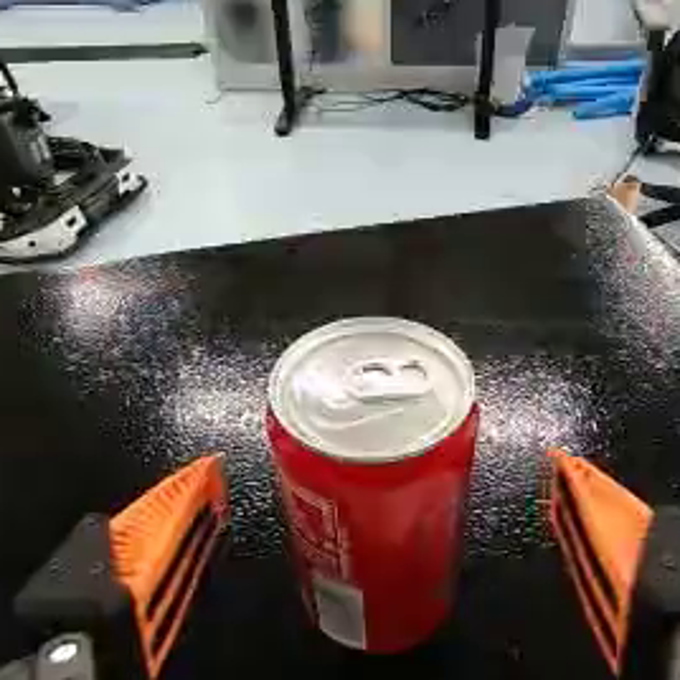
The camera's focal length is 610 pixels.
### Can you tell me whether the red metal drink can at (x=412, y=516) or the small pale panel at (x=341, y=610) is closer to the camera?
red metal drink can

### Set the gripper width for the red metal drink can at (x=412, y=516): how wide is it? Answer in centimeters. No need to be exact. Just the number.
5

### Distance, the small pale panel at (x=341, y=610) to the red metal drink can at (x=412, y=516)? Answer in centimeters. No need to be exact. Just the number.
5

